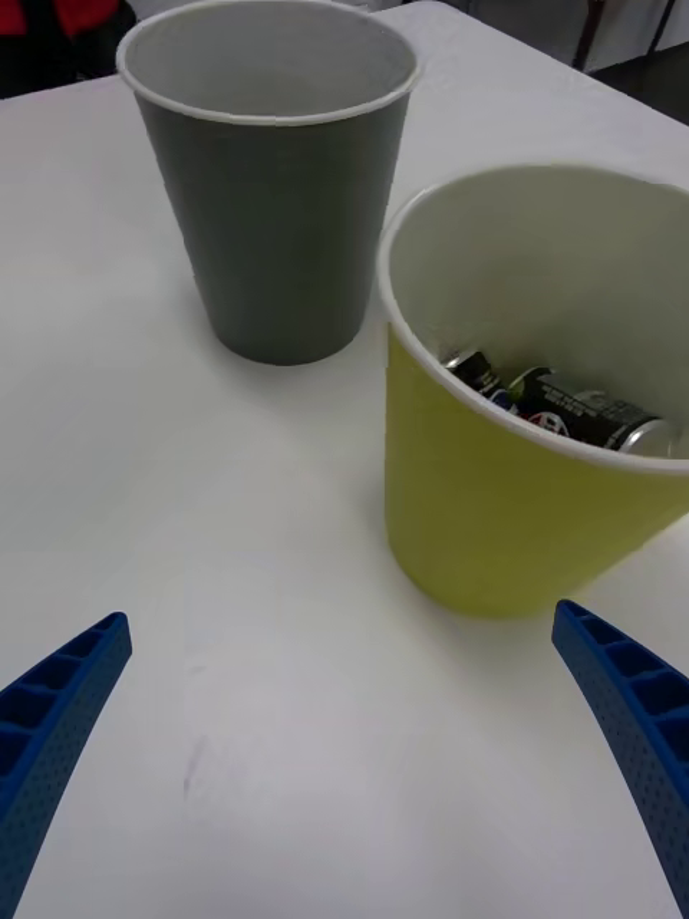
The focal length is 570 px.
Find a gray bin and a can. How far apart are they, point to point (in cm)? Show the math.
Gray bin: pixel (274, 171), depth ≈ 35.8 cm
Can: pixel (567, 411), depth ≈ 35.3 cm
Difference across the image ≈ 24.0 cm
Depth difference = 35.8 − 35.3 = 0.5 cm
Distance = √(difference across the image² + depth difference²) = √(24.0² + 0.5²) = 24.0 cm
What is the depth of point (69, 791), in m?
0.312
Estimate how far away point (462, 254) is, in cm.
33.8
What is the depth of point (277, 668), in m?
0.364
